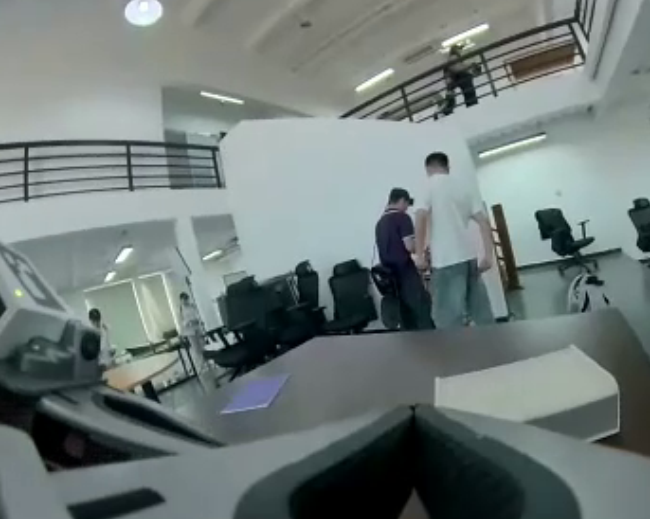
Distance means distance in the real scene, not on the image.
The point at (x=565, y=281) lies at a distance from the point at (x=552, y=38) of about 3.697 metres.
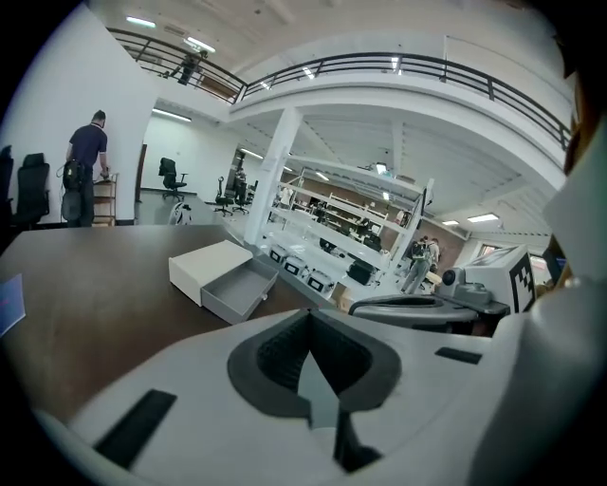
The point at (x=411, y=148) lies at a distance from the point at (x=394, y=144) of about 0.412 metres.
